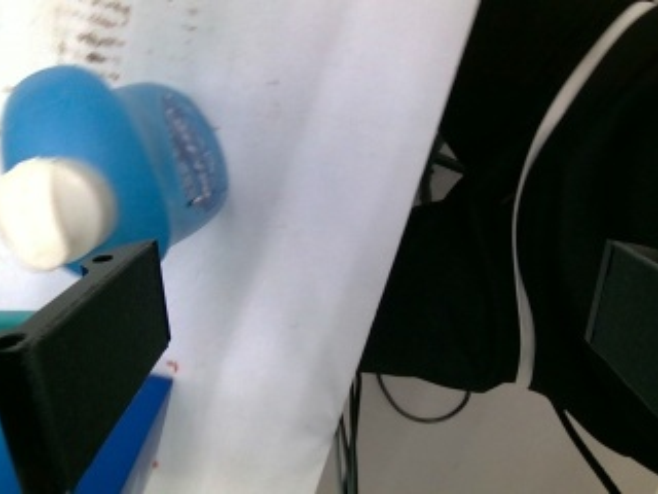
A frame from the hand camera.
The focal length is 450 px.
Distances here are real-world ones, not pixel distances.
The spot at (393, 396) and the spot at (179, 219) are 1.085 metres apart.
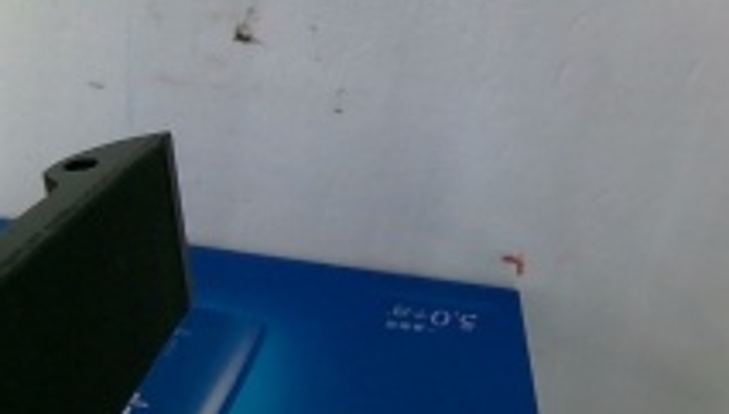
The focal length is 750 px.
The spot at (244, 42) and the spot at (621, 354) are 0.200 metres apart.
